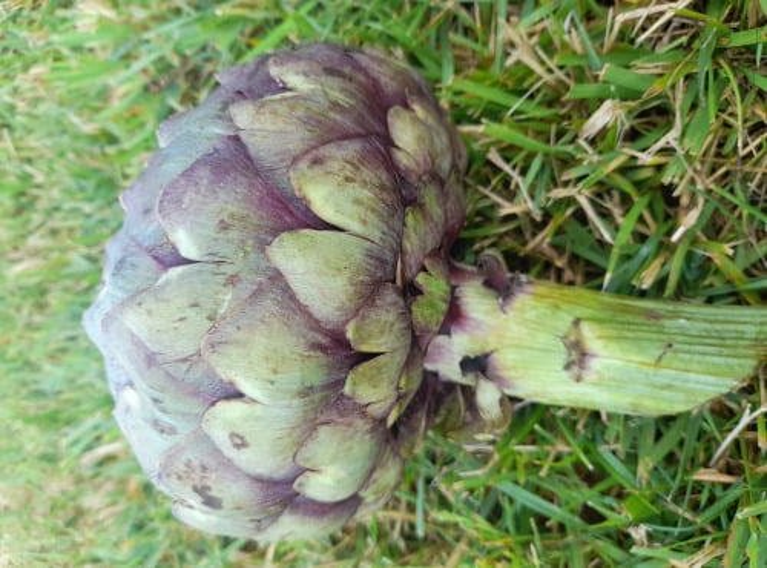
**How much is the distance from the spot at (520,60) to the purple artichoke seen at (279,289)?
1: 10.3cm
2: 5.1cm**
1

**Compute the depth of the purple artichoke seen at (279,289) in camera coordinates.
1: 13.2cm
2: 43.2cm
3: 23.9cm**
3

**How much distance separates the camera from the spot at (533,244)?
1: 8.0cm
2: 15.7cm
3: 30.8cm**
3

**How far from the camera would you say the spot at (483,323) is?
1: 27.4cm
2: 18.8cm**
1

**how about the spot at (520,60), is it farther than 18cm from the camera
1: Yes
2: No**
1

